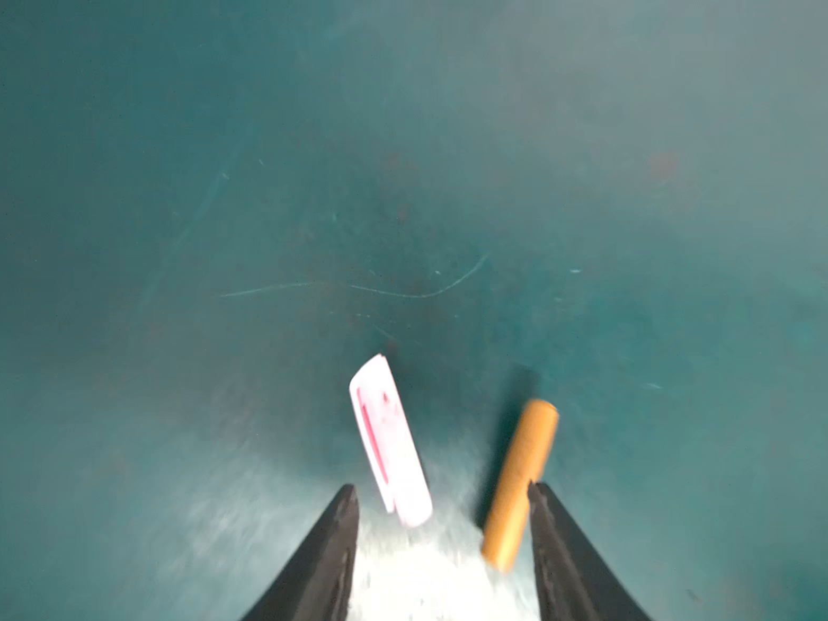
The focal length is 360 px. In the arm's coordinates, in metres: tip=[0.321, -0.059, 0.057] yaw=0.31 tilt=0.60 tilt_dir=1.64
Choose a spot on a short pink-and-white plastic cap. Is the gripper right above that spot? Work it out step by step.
Short pink-and-white plastic cap: pixel (390, 440)
Spot straight below the gripper: (419, 461)
Error right in the image ≈ -0.011 m
Error up in the image ≈ 0.008 m
Image right, in the arm's axes = (cos(yaw), sin(yaw)) = (cos(0.31), sin(0.31)) = (0.952, 0.305)
Image up, in the arm's axes = (-sin(yaw), cos(yaw)) = (-0.305, 0.952)
Move = error right · image right + error up · image up = -0.011 · (0.952, 0.305) + 0.008 · (-0.305, 0.952) = (-0.013, 0.004) m
Target = tip + move = (0.321, -0.059) + (-0.013, 0.004) = (0.308, -0.055) m
Distance to move = √((-0.013)² + 0.004²) = 0.014 m
Lined up (within 0.02 m)? 0.014 < 0.02, so yes
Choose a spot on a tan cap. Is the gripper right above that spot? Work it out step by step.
Tan cap: pixel (522, 478)
Spot straight below the gripper: (419, 461)
Error right in the image ≈ 0.039 m
Error up in the image ≈ -0.006 m
Image right, in the arm's axes = (cos(yaw), sin(yaw)) = (cos(0.31), sin(0.31)) = (0.952, 0.305)
Image up, in the arm's axes = (-sin(yaw), cos(yaw)) = (-0.305, 0.952)
Move = error right · image right + error up · image up = 0.039 · (0.952, 0.305) + (-0.006) · (-0.305, 0.952) = (0.039, 0.006) m
Target = tip + move = (0.321, -0.059) + (0.039, 0.006) = (0.360, -0.053) m
Distance to move = √(0.039² + 0.006²) = 0.039 m
Lined up (within 0.02 m)? 0.039 ≥ 0.02, so no
